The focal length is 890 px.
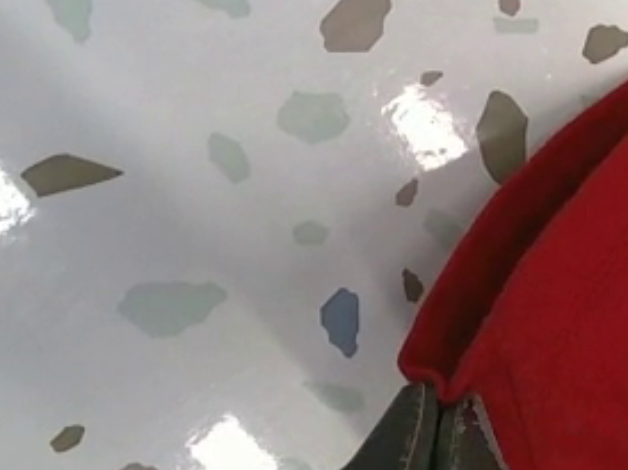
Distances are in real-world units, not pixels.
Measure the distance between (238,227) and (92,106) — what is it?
38 millimetres

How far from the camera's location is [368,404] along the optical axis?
0.209 metres

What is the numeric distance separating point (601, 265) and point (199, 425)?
10.0 cm

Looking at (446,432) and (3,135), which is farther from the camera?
(3,135)

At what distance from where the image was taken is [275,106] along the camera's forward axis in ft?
0.644

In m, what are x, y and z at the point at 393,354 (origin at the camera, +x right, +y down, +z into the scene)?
(0.019, 0.028, 0.207)

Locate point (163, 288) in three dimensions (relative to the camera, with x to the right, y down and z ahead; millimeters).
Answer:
(-31, 12, 200)

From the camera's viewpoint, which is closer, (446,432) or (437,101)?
(446,432)

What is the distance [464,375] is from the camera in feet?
0.663

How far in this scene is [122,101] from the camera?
193 mm

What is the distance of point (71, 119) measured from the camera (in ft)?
0.634

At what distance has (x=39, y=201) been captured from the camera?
19.5 centimetres

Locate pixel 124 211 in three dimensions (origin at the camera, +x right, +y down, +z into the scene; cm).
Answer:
(-3.8, -0.5, 19.7)

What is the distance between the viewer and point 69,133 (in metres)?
0.194

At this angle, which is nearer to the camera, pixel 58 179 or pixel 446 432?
pixel 446 432

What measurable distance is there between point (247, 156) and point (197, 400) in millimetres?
55

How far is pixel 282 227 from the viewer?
0.200 m

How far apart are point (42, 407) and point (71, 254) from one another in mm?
34

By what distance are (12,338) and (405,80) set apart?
99 millimetres

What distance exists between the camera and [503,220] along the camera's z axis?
201 millimetres

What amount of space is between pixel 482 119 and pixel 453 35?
0.065ft
